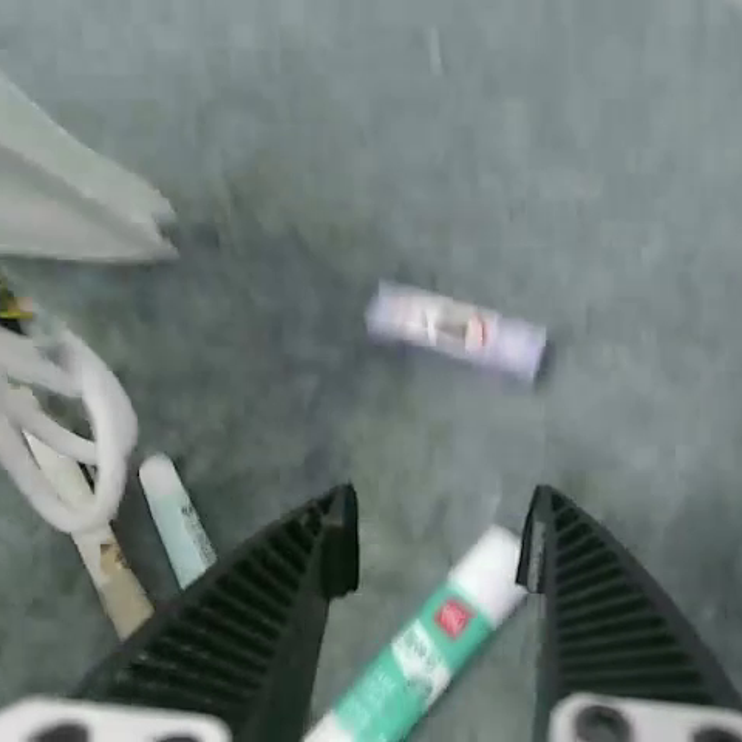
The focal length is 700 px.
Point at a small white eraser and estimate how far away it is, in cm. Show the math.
Pixel: (455, 330)
Edges: (368, 306), (544, 355)
Size in pixels = sqrt((544 - 368)^2 + (355 - 306)^2) = 183 px
Real size: about 6.6 cm
Depth = focal length * real size / size in pixels = 700 * 6.6 / 183 = 25.2 cm
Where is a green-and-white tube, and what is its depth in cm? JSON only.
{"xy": [427, 653], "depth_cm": 20.5}
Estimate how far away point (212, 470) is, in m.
0.238
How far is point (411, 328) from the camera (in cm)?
24.8
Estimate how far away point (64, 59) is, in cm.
35.8
